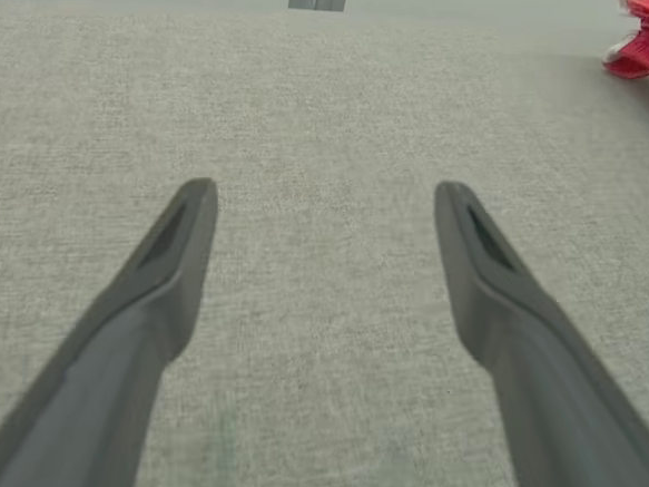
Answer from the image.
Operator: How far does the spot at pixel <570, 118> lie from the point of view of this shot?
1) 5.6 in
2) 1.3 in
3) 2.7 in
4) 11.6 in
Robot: 4
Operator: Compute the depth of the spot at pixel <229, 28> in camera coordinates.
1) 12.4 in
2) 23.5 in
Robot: 1
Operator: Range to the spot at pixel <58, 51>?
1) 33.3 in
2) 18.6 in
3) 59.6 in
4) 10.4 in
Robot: 4
